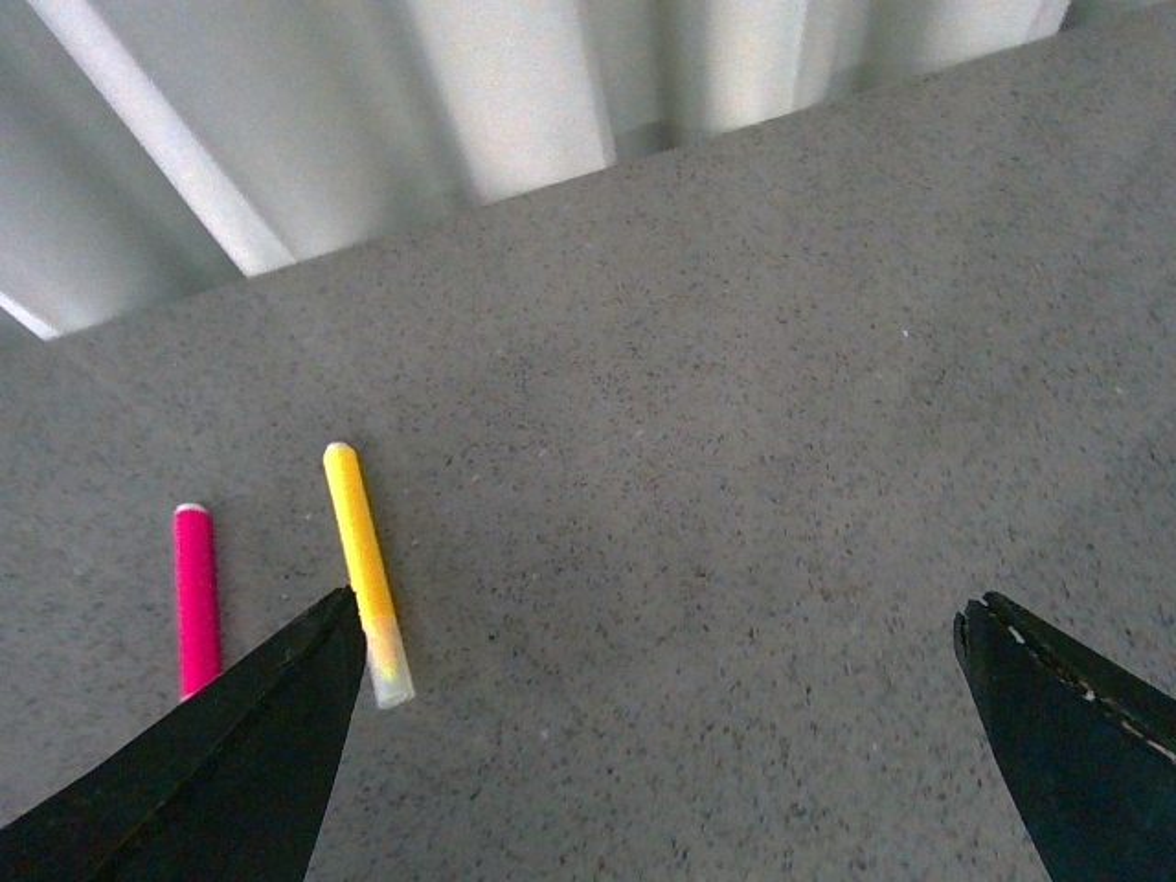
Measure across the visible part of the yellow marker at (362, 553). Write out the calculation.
True size ≈ 13.2 cm
Edge pixels: (338, 443), (396, 702)
Size in the image = √((396 - 338)² + (702 - 443)²) = 265 px
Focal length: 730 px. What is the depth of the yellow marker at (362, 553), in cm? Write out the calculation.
Depth = focal length × true size / size in the image = 730 × 13.2 / 265 = 36.4 cm
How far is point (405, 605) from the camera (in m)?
0.343
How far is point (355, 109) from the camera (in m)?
0.416
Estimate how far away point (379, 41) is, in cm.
40.0
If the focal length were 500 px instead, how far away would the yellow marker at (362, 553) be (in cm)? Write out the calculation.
Depth = focal length × true size / size in the image = 500 × 13.2 / 265 = 24.9 cm
